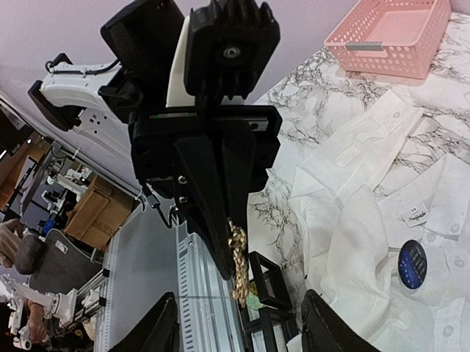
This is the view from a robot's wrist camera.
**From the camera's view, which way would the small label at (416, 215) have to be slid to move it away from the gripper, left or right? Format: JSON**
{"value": "right"}

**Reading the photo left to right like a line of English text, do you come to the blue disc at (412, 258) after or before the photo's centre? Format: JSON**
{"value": "after"}

